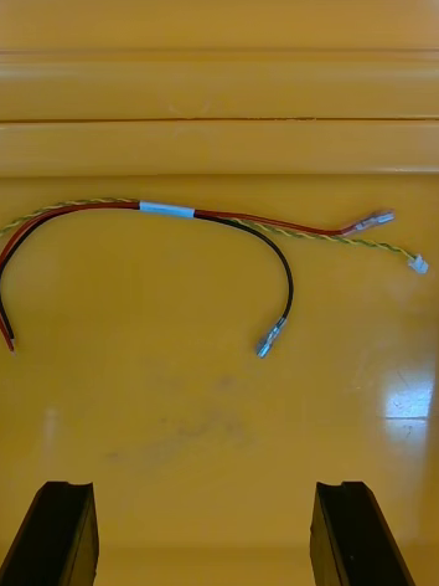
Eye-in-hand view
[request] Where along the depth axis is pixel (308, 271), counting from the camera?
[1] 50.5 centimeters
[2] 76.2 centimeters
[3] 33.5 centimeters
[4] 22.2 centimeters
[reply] [4]
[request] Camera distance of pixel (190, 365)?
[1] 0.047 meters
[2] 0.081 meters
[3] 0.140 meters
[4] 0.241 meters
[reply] [4]
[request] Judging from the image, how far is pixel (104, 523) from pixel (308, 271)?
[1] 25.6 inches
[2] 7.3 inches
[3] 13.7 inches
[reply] [2]
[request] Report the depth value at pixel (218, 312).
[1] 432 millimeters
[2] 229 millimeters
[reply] [2]
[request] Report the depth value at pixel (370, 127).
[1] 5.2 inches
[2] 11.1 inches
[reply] [1]
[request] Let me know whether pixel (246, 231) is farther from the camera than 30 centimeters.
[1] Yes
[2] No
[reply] [2]
